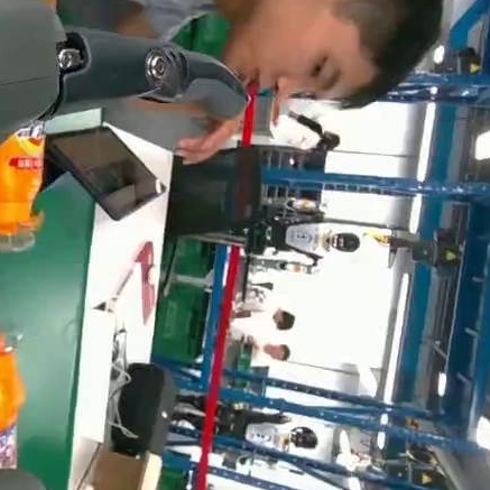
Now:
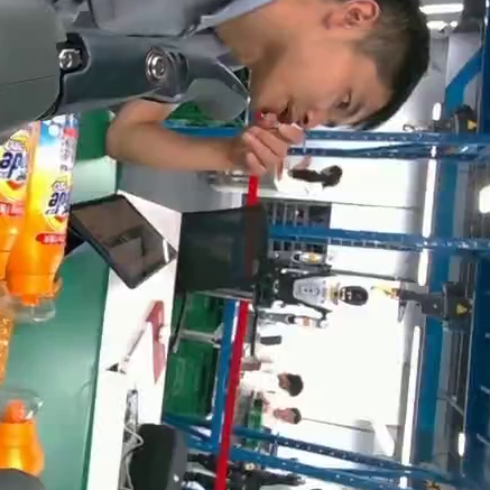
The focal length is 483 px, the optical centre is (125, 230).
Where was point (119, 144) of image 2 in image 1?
hidden
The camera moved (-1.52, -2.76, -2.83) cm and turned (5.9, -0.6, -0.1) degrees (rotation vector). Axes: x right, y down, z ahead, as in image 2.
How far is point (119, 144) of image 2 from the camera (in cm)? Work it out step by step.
Match in image 1: hidden, so can't triangulate
Depth ≈ 81.3 cm
